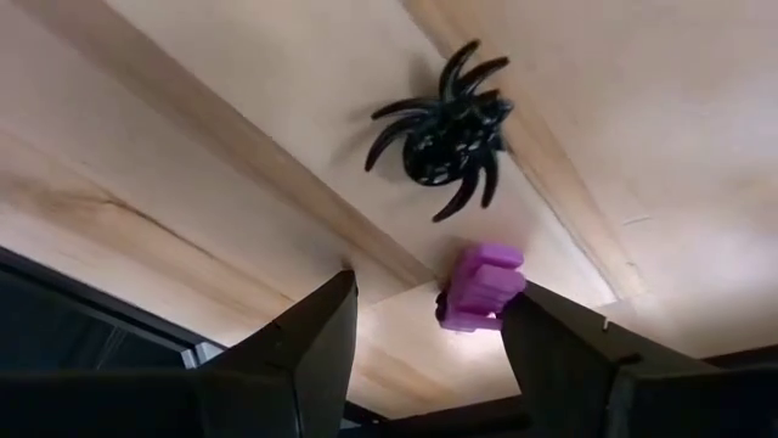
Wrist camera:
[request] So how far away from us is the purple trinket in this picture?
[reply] 3.7 inches.
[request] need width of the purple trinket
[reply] 0.6 inches.
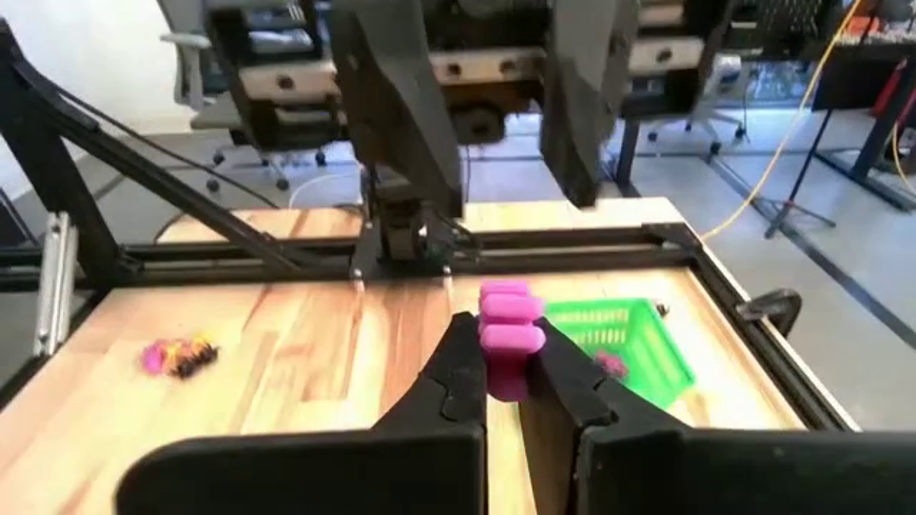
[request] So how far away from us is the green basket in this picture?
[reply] 18.8 inches.
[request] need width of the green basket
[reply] 2.6 inches.
